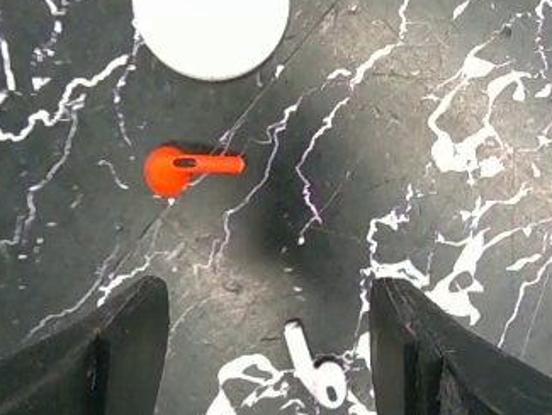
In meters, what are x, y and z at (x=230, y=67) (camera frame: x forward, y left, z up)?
(0.214, 0.014, 0.045)

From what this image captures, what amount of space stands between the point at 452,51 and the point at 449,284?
0.263 feet

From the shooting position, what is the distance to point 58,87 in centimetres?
23.5

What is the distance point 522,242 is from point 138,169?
0.137 meters

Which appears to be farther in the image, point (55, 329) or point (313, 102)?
point (55, 329)

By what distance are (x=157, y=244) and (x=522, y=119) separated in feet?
0.439

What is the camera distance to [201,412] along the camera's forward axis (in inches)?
9.81

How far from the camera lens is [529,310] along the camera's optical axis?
0.233 metres

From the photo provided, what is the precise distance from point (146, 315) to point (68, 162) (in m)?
0.128

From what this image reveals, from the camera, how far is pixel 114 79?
233 mm

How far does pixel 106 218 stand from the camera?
241mm

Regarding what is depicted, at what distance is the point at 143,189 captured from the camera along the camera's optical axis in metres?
0.238

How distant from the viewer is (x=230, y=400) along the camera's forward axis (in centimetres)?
24.7

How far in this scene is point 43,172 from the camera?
240 millimetres

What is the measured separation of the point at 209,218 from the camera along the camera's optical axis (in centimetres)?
23.7

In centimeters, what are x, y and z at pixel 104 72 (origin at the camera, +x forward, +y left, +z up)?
(23.3, 5.9, 4.6)

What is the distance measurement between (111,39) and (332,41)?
75mm

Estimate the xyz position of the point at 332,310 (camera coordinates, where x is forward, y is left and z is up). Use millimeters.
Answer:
(239, -20, -37)

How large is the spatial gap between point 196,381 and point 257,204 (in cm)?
7.0

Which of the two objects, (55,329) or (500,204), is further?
(55,329)
